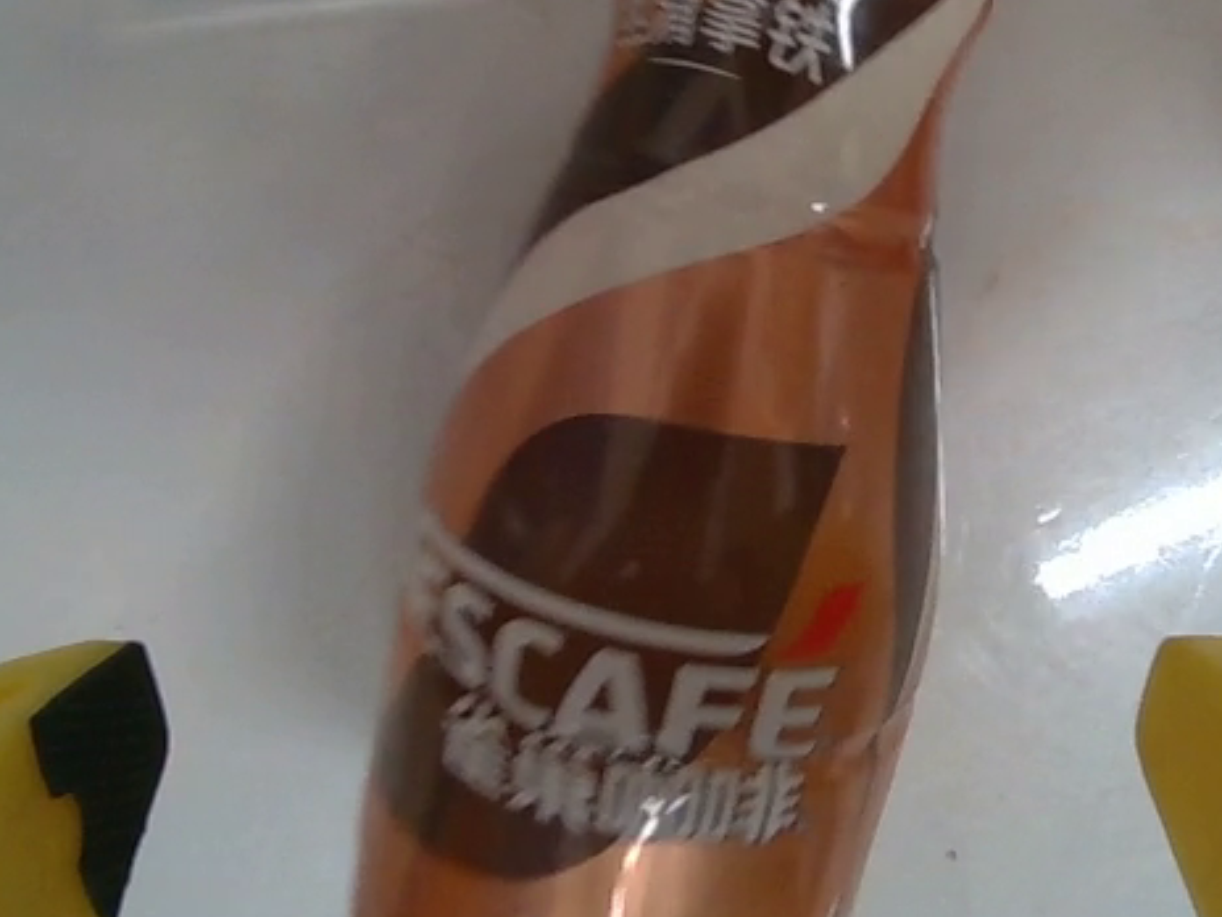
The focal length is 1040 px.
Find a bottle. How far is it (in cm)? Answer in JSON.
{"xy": [667, 599], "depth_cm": 8.9}
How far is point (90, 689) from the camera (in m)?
0.084
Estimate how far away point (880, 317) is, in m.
0.093
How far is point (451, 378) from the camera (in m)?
0.145
